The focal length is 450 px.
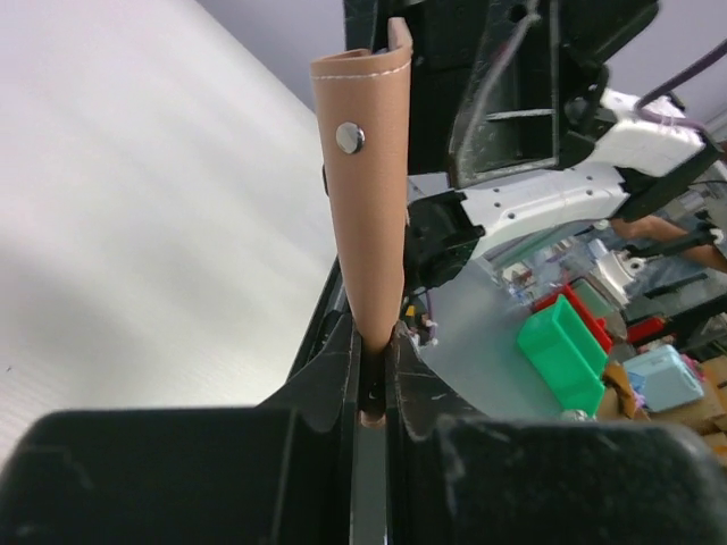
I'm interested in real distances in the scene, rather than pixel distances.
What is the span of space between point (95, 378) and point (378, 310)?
26.1cm

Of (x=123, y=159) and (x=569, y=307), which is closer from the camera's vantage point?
(x=123, y=159)

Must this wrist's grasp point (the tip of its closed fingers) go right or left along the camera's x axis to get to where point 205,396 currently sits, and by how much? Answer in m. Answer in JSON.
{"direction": "left", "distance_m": 0.127}

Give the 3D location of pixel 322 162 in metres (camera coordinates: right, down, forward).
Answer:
(-0.068, -0.159, 0.637)

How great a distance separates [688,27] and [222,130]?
0.645m

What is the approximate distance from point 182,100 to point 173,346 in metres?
0.301

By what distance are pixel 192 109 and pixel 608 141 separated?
43.0 centimetres

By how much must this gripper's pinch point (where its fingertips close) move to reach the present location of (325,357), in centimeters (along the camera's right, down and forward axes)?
(-1.1, 0.1, -4.3)

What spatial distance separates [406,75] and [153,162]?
1.311ft

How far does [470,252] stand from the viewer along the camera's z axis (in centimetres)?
47.6

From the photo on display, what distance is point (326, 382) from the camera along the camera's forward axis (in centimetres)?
9.1

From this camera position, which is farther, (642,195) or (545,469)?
(642,195)

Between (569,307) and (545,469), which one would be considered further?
(569,307)

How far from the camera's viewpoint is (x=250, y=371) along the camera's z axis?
1.239 ft

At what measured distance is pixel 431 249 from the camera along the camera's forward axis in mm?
459

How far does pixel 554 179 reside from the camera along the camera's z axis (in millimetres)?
498

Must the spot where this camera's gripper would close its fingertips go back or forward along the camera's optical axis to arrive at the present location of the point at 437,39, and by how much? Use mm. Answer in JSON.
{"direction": "forward", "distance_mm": 69}

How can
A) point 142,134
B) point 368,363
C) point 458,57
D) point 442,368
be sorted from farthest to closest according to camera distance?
point 442,368 → point 142,134 → point 458,57 → point 368,363

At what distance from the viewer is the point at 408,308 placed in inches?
23.37

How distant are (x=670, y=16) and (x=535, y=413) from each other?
0.599 meters

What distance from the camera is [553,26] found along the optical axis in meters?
0.194

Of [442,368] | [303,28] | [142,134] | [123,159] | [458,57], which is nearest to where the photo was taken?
[458,57]

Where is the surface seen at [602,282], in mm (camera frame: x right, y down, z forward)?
(722, 27, 1363)

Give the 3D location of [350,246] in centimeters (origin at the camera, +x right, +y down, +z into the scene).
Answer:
(-0.5, -0.6, 10.9)

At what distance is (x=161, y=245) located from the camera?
380 millimetres

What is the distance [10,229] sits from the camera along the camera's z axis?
0.302 m

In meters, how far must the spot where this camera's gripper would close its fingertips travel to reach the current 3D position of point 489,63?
0.115
